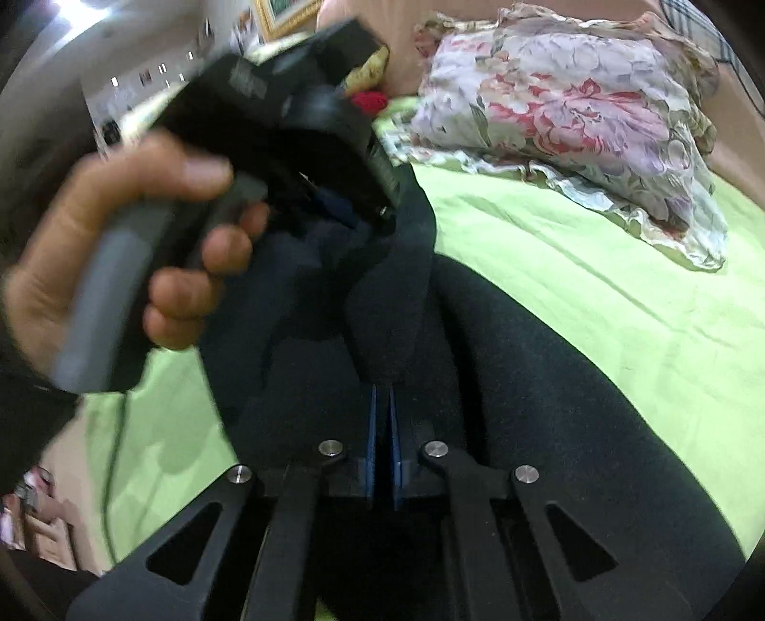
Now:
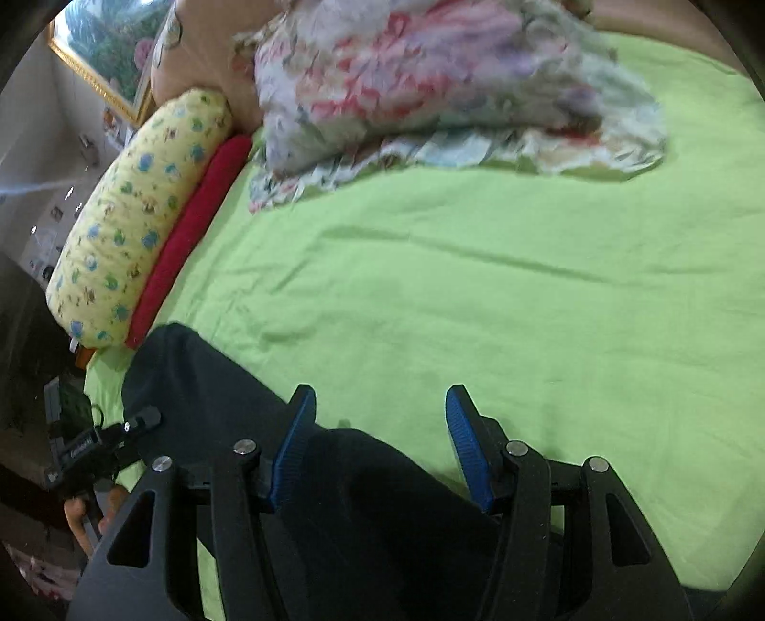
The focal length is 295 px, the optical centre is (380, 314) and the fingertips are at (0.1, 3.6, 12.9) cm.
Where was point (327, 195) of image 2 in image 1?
[466, 174]
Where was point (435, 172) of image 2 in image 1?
[567, 201]
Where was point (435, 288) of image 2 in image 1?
[552, 272]
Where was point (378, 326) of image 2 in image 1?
[504, 277]
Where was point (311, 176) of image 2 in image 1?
[451, 155]
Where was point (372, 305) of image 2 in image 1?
[498, 261]
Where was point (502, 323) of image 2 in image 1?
[595, 317]
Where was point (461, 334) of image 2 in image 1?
[565, 310]
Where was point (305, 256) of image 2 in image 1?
[440, 205]
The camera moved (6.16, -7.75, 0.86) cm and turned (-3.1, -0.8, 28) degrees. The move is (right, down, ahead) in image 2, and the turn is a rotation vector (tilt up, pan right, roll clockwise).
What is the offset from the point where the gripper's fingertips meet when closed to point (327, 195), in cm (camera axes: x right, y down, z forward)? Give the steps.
In image 1: (466, 174)
Lens distortion: too large to triangulate
Estimated depth ~ 26.1 cm
Right of the camera ~ -5.1 cm
Down from the camera ~ -11.4 cm
Offset = (right, down, depth) - fingertips = (-5.1, -11.4, 26.1) - (0.1, 3.6, 12.9) = (-5.2, -15.0, 13.2) cm
If I closed now, would that point be between the fingertips? no
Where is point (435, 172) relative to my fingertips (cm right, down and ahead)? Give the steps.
In image 1: (567, 201)
Lens distortion: too large to triangulate
Estimated depth ~ 19.5 cm
Right of the camera ~ 4.0 cm
Down from the camera ~ -10.4 cm
Offset = (right, down, depth) - fingertips = (4.0, -10.4, 19.5) - (0.1, 3.6, 12.9) = (3.9, -14.0, 6.6) cm
If I closed now, would that point be between the fingertips? no
